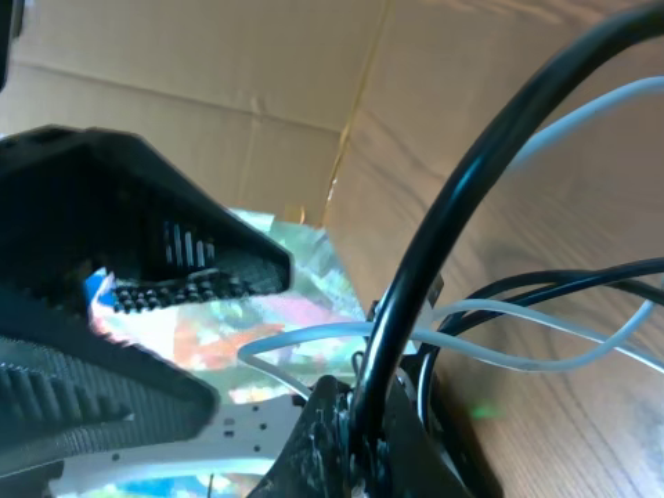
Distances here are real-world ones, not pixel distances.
d(the spot at (563, 412), the spot at (105, 25)) ... 79 cm.
d(the spot at (122, 172), the spot at (144, 56)) ... 68 cm.
d(the spot at (215, 343), the spot at (643, 50)) ... 97 cm.
the spot at (105, 25) depth ... 69 cm.
the spot at (643, 50) depth from viewpoint ... 31 cm.
depth at the spot at (295, 22) ... 75 cm.
which farther the spot at (122, 172) or the spot at (215, 343) ... The spot at (215, 343).
